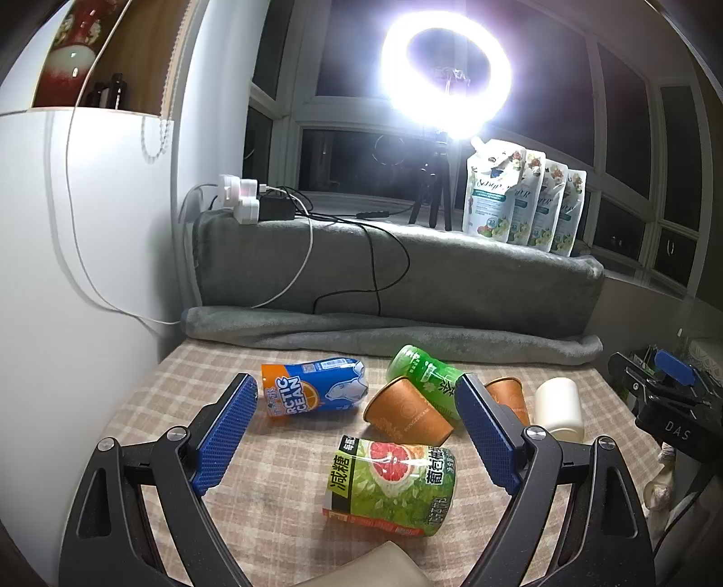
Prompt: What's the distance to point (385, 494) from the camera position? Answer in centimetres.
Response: 16.4

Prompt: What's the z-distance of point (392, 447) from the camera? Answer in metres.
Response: 0.200

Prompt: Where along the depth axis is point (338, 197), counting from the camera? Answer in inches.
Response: 44.4

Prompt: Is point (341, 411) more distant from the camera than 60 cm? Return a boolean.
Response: false

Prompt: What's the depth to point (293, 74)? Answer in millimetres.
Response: 845

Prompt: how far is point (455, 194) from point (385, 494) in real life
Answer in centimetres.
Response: 121.4

